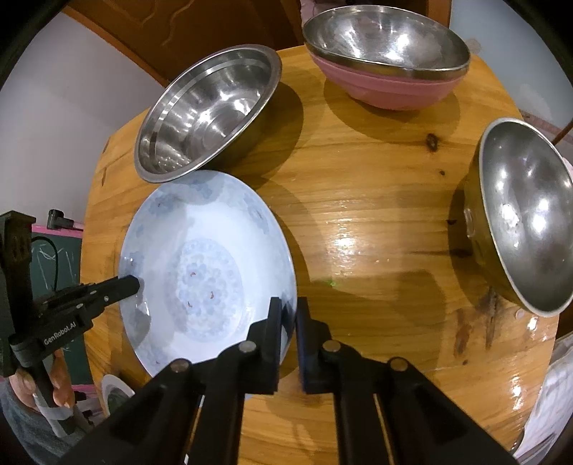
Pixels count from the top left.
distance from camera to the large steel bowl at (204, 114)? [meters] about 0.190 meters
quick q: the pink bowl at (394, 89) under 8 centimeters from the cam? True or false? false
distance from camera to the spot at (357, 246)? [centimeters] about 14.2 centimeters
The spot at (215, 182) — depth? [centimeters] about 14.8 centimeters
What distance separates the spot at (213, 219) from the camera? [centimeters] about 16.4 centimeters
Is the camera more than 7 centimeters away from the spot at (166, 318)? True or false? true
